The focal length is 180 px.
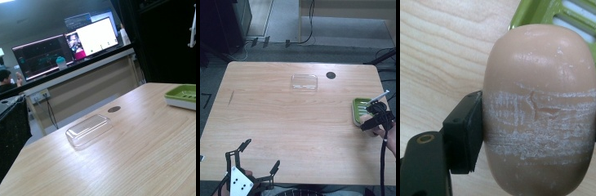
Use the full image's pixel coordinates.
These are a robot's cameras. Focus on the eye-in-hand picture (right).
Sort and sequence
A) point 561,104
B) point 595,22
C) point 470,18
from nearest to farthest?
point 561,104 → point 595,22 → point 470,18

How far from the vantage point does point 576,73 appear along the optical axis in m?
0.06

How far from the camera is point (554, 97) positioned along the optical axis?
0.213ft

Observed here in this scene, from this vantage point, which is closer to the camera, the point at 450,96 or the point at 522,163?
the point at 522,163

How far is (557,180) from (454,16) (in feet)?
0.51

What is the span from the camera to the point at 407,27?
0.17 metres

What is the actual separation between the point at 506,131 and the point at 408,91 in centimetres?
13.1

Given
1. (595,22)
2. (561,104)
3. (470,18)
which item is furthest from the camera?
(470,18)

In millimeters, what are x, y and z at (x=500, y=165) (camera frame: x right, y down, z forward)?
(1, 31, 81)

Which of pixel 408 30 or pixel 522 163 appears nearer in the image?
pixel 522 163

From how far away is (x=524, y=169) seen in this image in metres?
0.08

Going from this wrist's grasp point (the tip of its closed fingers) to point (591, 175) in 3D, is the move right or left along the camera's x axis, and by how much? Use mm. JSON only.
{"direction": "right", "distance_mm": 63}

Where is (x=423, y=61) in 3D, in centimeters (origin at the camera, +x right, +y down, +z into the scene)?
(-6.6, -3.3, 17.2)

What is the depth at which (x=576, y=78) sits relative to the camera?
63 mm

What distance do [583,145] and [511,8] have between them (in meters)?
0.13

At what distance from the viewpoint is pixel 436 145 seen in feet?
0.22

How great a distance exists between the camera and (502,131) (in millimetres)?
79

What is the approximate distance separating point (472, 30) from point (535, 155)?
12.8cm

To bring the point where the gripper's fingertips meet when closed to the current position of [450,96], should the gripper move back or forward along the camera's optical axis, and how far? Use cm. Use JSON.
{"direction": "forward", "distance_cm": 6.2}

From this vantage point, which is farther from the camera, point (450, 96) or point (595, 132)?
point (450, 96)

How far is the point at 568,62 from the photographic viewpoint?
0.203ft

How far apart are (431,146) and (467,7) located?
0.14 m

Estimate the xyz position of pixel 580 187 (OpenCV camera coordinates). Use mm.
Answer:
(81, 88, 162)

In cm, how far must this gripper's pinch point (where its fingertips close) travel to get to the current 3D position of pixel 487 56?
8.0

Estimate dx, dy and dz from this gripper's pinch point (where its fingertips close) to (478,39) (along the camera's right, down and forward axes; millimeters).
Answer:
(-44, -61, 54)

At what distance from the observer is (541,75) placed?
0.06 meters
